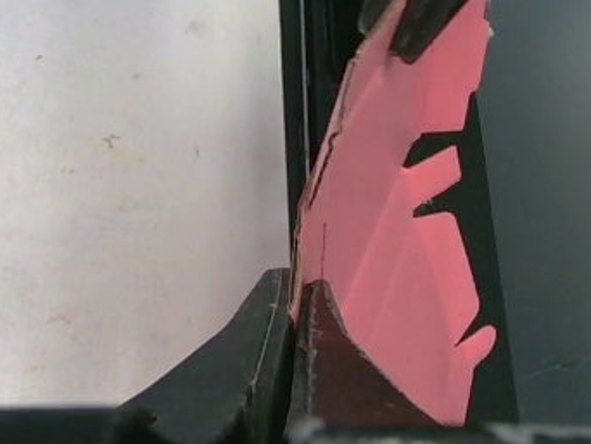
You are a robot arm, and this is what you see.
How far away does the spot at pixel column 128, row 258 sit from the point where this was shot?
about 36.3 cm
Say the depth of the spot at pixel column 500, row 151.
about 49.9 cm
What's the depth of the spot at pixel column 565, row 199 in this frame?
about 51.0 cm
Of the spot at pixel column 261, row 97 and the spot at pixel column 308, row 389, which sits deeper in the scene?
the spot at pixel column 261, row 97
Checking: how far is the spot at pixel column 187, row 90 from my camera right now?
about 41.1 cm
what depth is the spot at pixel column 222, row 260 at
about 38.4 cm
